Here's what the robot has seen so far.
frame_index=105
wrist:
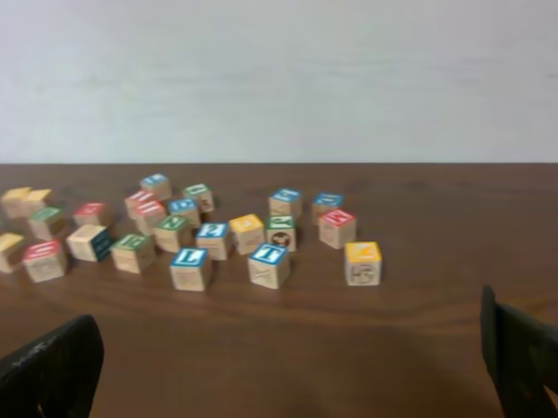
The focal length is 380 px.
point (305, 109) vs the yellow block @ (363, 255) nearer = The yellow block @ (363, 255)
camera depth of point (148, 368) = 298 millimetres
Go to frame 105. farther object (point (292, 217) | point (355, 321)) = Point (292, 217)
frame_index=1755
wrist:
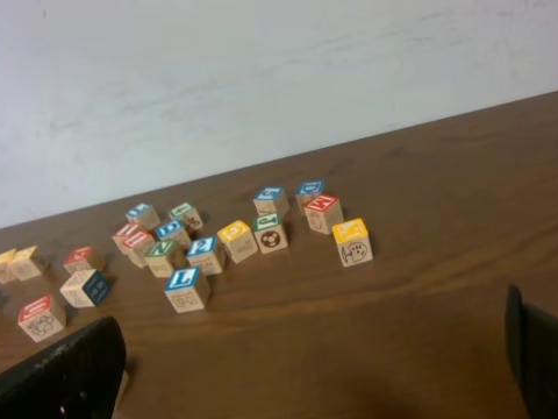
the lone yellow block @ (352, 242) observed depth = 350 millimetres
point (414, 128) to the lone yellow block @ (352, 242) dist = 317 millimetres
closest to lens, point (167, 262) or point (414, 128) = Point (167, 262)
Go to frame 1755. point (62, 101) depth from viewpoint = 606 millimetres
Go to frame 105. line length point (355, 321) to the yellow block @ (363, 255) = 61 millimetres
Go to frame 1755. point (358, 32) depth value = 526 millimetres
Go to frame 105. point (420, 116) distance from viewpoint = 567 millimetres
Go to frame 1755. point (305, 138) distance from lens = 613 millimetres
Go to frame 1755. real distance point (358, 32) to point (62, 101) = 463 millimetres
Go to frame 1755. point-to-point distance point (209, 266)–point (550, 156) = 408 millimetres
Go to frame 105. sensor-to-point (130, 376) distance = 293 millimetres
